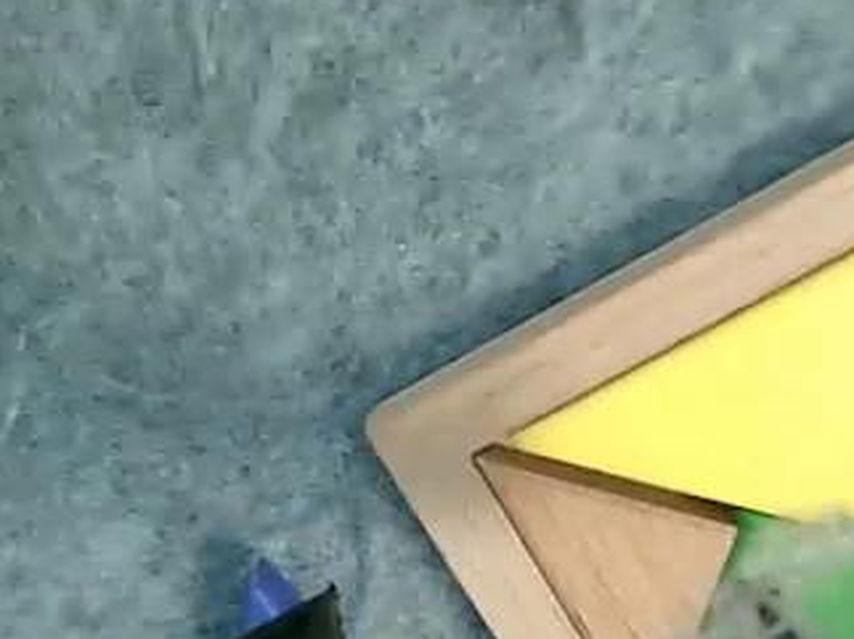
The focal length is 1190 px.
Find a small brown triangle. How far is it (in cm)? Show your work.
Pixel: (632, 555)
Opposite edges: (558, 595), (710, 503)
Apparent span = sqrt((710 - 558)**2 + (595 - 503)**2) = 178 px
Real span ~ 2.3 cm
Depth = focal length * real span / apparent span = 1190 * 2.3 / 178 = 15.4 cm
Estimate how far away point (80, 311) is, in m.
0.159
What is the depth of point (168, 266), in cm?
15.6
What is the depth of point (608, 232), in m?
0.150
